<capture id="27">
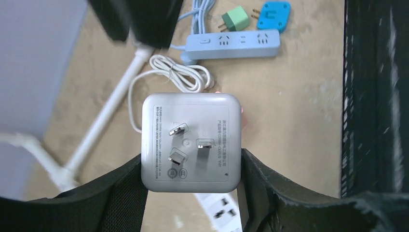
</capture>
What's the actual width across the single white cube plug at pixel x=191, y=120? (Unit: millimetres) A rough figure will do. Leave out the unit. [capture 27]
56
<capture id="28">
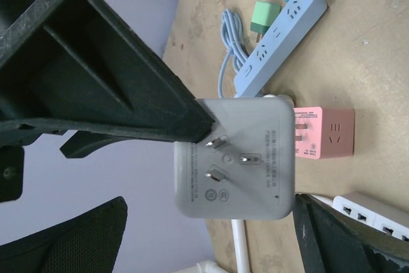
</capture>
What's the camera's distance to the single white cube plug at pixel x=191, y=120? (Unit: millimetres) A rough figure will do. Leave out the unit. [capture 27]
116
